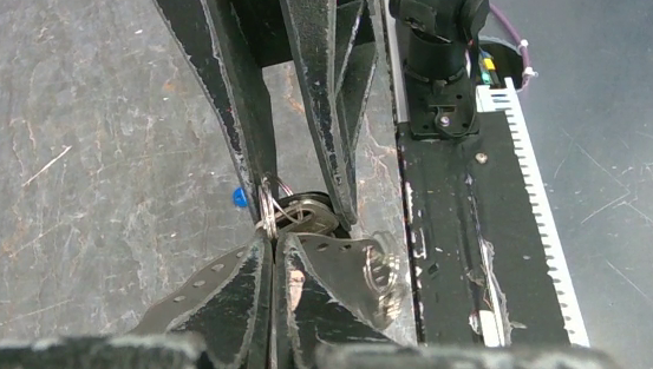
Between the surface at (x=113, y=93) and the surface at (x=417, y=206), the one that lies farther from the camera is the surface at (x=113, y=93).
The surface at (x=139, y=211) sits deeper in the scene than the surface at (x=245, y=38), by 34 cm.
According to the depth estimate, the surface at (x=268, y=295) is 10 cm from the camera.
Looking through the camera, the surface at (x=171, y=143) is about 56 cm away.
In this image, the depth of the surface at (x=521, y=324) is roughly 43 cm.
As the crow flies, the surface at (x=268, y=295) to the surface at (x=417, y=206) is 41 cm.
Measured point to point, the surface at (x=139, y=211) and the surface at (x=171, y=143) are 9 cm apart.
